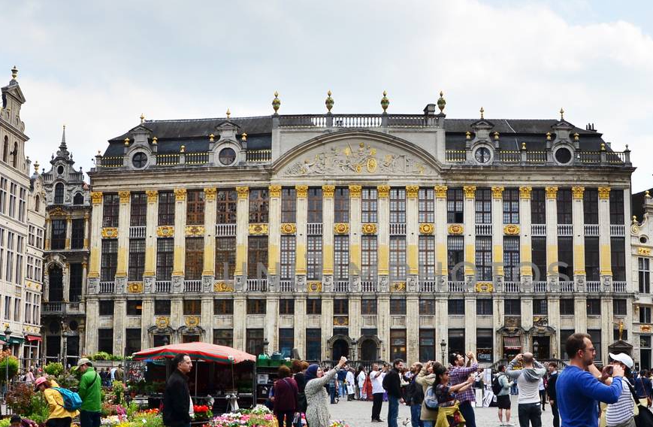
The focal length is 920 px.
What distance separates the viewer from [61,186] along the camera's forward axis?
74957 millimetres

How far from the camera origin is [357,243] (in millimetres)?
63197

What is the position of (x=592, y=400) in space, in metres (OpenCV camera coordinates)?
(2.41, 1.69, 8.09)

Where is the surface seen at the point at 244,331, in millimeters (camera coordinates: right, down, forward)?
(-5545, 8027, 62726)

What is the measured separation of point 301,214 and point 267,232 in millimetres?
2665

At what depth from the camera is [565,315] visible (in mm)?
61007

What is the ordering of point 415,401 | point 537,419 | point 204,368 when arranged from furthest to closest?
point 204,368, point 415,401, point 537,419

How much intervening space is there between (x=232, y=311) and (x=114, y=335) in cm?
842

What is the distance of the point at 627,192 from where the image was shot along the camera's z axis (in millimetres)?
62602

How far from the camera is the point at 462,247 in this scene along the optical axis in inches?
2469

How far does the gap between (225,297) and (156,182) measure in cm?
971

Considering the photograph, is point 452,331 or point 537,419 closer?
point 537,419

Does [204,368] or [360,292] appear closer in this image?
[204,368]

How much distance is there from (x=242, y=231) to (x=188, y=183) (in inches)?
207

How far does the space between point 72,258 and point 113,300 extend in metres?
9.02

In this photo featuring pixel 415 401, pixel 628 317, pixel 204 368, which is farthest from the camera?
pixel 628 317

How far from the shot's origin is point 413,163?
63.7m

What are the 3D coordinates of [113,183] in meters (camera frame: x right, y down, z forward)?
(-15.00, -2.09, 66.67)

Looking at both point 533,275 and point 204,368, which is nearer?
point 204,368

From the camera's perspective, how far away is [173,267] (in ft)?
213

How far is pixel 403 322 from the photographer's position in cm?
6169

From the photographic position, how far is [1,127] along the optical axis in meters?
58.4

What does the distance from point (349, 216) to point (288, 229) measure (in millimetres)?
4311
